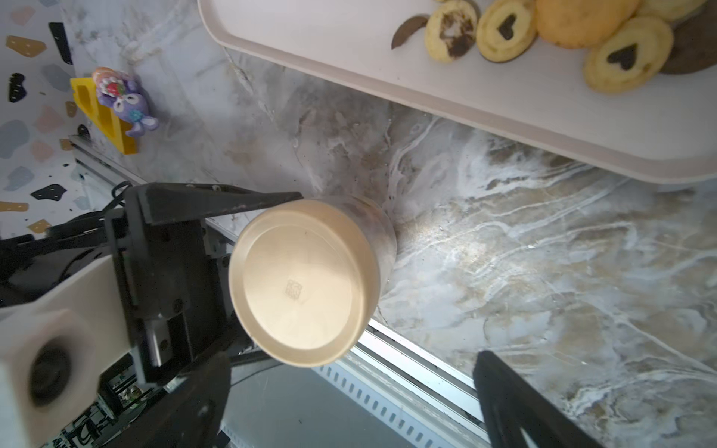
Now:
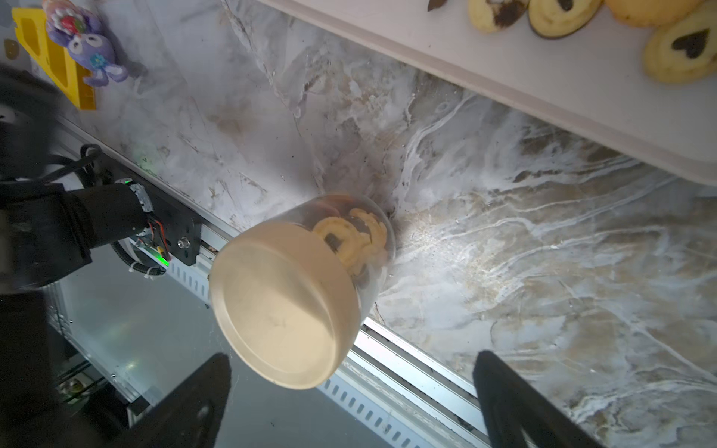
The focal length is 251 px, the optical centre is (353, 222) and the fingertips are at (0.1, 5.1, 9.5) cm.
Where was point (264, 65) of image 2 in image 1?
[265, 106]
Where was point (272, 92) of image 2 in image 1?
[273, 127]
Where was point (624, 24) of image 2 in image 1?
[561, 47]
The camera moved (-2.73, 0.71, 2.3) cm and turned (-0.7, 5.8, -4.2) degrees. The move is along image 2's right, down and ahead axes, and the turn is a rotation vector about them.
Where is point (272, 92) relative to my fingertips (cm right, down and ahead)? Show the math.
Same point in image 1: (273, 127)
Lens distortion: small
With the camera's turn undone = (273, 127) rotated by (0.7, -5.8, 4.2) degrees = (251, 113)
Shift in x = 251 - 272 = -21 px
Pixels from centre = 251 - 353 = -102 px
Depth = (focal length * move right - pixels from centre * move ahead) / shift = (251 * (-2.73) - (-102) * 2.3) / (-21) = (-685.23 - (-234.6)) / (-21) = -450.63 / (-21) = 21.5 cm
Right of the camera ~ -6.9 cm
Down from the camera ~ -10.4 cm
Offset = (right, down, depth) - fingertips = (-6.9, -10.4, 21.5) - (0.1, 5.1, 9.5) = (-7.0, -15.5, 12.0) cm
If I closed now, would that point be between the fingertips? no
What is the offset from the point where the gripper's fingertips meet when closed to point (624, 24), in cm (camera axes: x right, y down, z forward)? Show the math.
Same point in image 1: (561, 47)
Lens distortion: small
With the camera's turn undone = (561, 47) rotated by (0.7, -5.8, 4.2) degrees = (534, 70)
Shift in x = 534 - 624 = -90 px
Pixels from centre = 534 - 353 = 181 px
Depth = (focal length * move right - pixels from centre * move ahead) / shift = (251 * (-2.73) - 181 * 2.3) / (-90) = (-685.23 - 416.3) / (-90) = -1101.53 / (-90) = 12.2 cm
Right of the camera ~ 13.2 cm
Down from the camera ~ -9.0 cm
Offset = (right, down, depth) - fingertips = (13.2, -9.0, 12.2) - (0.1, 5.1, 9.5) = (13.1, -14.1, 2.7) cm
If I closed now, would that point be between the fingertips? no
